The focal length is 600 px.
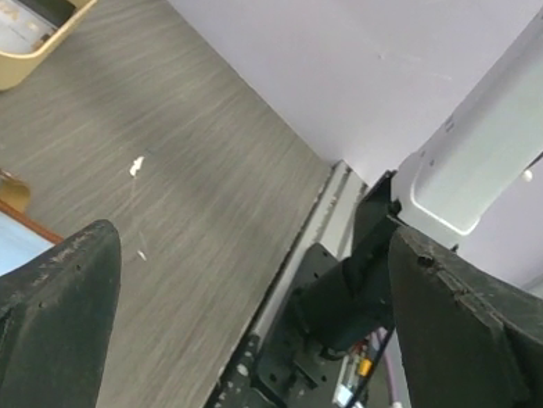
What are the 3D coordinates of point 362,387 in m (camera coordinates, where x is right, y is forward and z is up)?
(0.077, 0.520, -0.156)

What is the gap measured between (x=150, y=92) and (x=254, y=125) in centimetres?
14.5

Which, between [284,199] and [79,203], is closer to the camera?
[79,203]

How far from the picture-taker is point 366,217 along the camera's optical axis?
0.465 m

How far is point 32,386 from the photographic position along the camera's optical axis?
0.306 feet

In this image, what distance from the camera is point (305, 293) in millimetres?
507

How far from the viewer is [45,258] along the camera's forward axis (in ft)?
0.381

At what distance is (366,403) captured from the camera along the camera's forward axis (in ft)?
1.689

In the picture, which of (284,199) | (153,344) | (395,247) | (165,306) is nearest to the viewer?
(395,247)

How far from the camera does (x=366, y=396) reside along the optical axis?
522mm

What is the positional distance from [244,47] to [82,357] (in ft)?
2.193

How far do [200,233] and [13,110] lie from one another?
17.3 cm

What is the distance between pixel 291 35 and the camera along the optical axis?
2.383ft

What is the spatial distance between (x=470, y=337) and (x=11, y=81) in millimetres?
410

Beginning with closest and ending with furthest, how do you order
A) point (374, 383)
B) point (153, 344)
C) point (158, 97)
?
1. point (153, 344)
2. point (374, 383)
3. point (158, 97)

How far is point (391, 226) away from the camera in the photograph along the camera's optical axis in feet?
1.420

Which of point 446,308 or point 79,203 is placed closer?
point 446,308

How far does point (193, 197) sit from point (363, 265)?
16.1 centimetres

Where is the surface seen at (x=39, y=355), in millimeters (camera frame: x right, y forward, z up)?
(-37, 96, -24)

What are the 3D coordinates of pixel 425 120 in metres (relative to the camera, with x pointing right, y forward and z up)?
(0.190, 0.735, 0.104)

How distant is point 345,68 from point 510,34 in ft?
0.626

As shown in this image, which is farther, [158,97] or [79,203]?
[158,97]

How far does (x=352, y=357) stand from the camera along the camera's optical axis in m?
0.535
